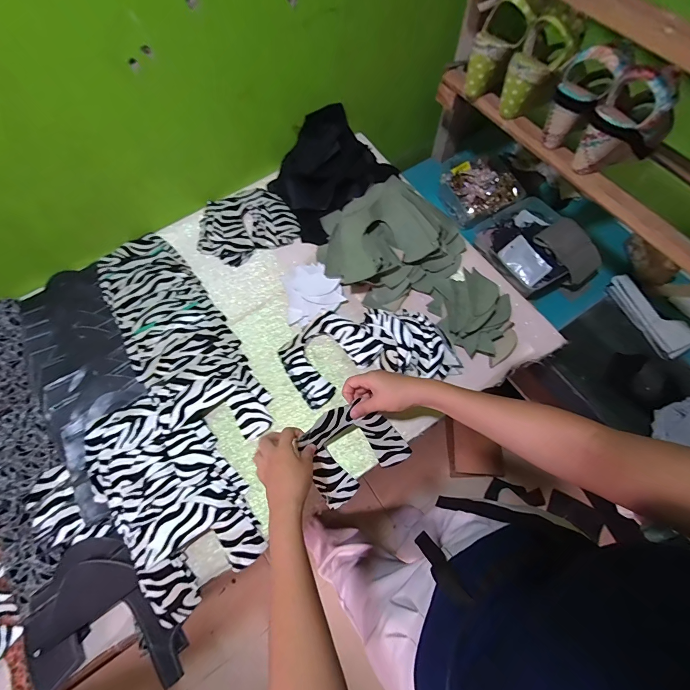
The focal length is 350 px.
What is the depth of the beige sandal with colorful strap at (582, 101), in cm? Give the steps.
Edge pixels: (621, 49), (544, 145)
True span ≈ 19.6 cm
Span in the image = √((621 - 544)² + (145 - 49)²) = 123 px
Distance = focal length · true span / span in the image = 350 · 19.6 / 123 = 55.8 cm
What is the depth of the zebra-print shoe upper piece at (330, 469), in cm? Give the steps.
Edge pixels: (313, 481), (392, 424)
True span ≈ 14.7 cm
Span in the image = √((392 - 313)² + (481 - 424)²) = 97 px
Distance = focal length · true span / span in the image = 350 · 14.7 / 97 = 53.0 cm
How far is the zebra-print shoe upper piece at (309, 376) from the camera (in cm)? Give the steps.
Edge pixels: (297, 391), (369, 329)
True span ≈ 16.0 cm
Span in the image = √((369 - 297)² + (391 - 329)²) = 95 px
Distance = focal length · true span / span in the image = 350 · 16.0 / 95 = 58.9 cm
